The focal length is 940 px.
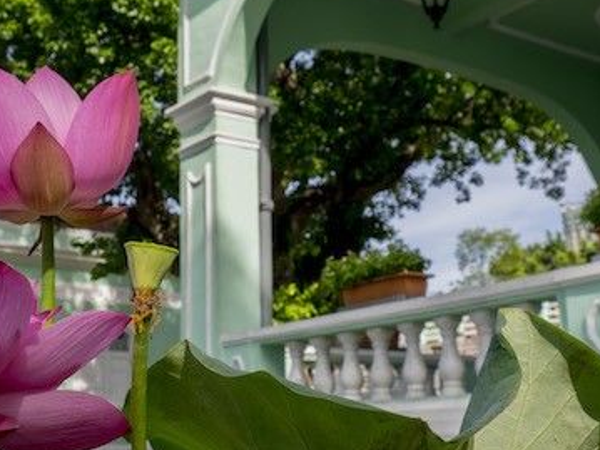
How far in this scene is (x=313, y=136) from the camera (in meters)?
11.4

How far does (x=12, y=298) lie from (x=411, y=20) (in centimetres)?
817

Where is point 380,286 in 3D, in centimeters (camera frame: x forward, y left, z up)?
(635, -53, -41)

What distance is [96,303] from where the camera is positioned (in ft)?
53.9

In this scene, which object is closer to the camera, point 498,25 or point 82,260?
point 498,25

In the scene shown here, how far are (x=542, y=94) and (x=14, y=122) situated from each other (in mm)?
9021

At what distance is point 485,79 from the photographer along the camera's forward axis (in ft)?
29.3

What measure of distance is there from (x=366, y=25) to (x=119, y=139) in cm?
753

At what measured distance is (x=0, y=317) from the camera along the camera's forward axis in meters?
0.53

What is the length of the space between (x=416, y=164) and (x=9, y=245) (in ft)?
23.1

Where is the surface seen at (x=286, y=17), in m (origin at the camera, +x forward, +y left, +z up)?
(7.44, 0.11, 1.66)

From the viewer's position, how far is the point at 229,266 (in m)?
6.35

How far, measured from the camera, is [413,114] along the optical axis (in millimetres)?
12250

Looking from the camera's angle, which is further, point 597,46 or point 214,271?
point 597,46

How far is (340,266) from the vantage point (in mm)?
6769

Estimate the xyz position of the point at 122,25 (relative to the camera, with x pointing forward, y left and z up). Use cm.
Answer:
(1028, 198, 222)

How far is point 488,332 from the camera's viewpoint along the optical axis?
4850mm

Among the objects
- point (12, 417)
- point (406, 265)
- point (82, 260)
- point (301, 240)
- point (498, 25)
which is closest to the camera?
point (12, 417)

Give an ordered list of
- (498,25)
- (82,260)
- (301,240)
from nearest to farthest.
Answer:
(498,25), (301,240), (82,260)

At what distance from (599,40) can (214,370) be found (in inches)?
362

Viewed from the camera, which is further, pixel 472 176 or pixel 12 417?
pixel 472 176

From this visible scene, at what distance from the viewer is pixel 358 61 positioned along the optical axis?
11952 mm

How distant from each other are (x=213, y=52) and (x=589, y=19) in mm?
3980
